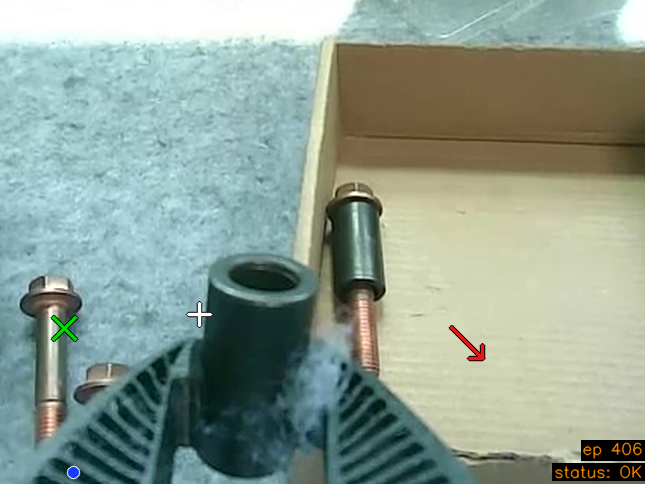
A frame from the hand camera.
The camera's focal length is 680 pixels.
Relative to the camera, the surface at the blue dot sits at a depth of 9.0 centimeters.
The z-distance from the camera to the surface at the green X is 23.1 centimeters.
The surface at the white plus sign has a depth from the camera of 24.3 centimeters.
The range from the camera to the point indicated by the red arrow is 23.2 centimeters.
